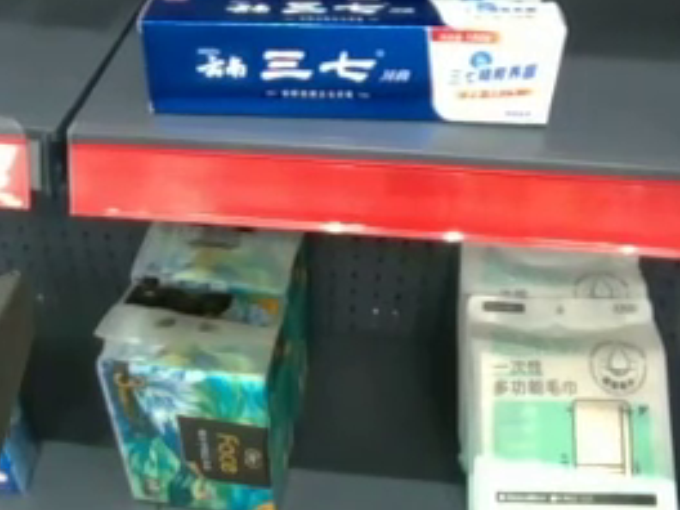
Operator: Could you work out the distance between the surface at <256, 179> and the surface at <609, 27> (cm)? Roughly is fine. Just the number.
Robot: 29
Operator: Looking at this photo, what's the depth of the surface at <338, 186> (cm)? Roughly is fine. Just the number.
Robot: 46
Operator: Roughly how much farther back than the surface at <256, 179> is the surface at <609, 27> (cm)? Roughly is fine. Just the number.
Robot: 14
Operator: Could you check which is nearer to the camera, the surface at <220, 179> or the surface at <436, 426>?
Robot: surface at <220, 179>
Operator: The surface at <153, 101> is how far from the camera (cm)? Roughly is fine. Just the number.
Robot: 49
